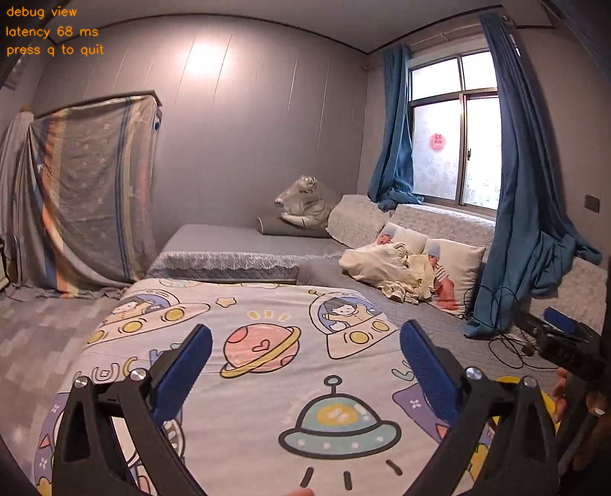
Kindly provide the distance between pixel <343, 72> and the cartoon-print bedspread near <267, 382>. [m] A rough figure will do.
around 3.15 metres
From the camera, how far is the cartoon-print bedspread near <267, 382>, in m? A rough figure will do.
around 0.35 metres
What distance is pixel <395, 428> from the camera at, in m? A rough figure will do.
around 0.26 metres
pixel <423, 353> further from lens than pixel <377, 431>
nope
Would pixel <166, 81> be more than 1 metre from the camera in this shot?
yep
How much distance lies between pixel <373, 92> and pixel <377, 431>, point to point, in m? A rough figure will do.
around 3.15 metres
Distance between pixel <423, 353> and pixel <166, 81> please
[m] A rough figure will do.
around 2.77 metres
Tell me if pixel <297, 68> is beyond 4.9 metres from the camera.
nope
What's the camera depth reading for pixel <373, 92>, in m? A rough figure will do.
around 2.28 metres
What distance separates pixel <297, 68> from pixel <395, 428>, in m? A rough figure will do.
around 2.97 metres
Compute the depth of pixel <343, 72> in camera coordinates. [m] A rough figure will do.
around 2.18 metres
